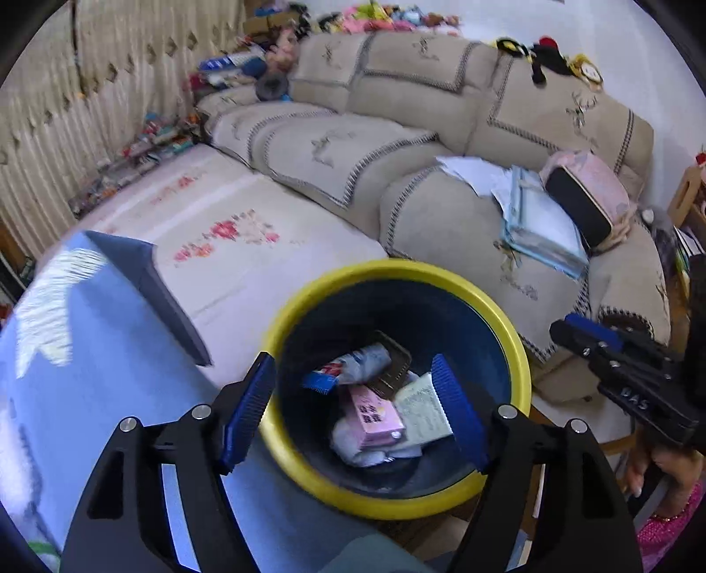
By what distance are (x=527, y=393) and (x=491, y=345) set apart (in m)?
0.07

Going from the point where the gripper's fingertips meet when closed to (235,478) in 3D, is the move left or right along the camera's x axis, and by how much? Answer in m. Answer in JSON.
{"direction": "left", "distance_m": 0.064}

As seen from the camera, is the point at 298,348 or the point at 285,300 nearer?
the point at 298,348

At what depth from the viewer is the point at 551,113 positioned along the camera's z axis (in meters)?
0.65

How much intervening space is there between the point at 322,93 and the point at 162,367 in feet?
5.76

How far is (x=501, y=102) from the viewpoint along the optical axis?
0.79 m

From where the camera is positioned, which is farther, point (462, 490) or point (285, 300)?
point (285, 300)

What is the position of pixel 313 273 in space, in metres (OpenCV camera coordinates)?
(-0.122, -0.057, 0.881)

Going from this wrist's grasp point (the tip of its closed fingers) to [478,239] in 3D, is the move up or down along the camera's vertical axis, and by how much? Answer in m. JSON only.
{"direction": "up", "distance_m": 0.164}

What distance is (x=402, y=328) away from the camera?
0.31 metres

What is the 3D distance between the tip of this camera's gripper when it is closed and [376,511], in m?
0.11

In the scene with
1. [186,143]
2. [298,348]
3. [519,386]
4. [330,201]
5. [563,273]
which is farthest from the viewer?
[186,143]

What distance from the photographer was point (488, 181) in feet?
2.32

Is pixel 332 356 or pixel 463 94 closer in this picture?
pixel 332 356

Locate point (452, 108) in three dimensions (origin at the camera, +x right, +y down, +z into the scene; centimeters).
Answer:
(44.6, -80.0, 93.3)

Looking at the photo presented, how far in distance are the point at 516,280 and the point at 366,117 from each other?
110.4cm

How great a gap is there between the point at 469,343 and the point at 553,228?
0.52 m

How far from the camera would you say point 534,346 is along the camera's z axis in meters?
0.58

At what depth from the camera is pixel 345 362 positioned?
297 millimetres

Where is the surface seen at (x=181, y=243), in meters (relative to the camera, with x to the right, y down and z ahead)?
(-0.729, -0.200, 0.995)

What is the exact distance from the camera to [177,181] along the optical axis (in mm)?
1366

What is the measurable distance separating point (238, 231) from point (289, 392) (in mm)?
952

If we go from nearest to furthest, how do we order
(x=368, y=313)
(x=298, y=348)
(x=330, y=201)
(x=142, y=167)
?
1. (x=298, y=348)
2. (x=368, y=313)
3. (x=330, y=201)
4. (x=142, y=167)

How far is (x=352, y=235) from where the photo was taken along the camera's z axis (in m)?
0.99

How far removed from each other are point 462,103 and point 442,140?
0.21m

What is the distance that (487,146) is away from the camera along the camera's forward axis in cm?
91.1

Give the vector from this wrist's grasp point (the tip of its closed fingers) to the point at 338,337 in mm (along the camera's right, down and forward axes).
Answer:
(-13, 16, 158)
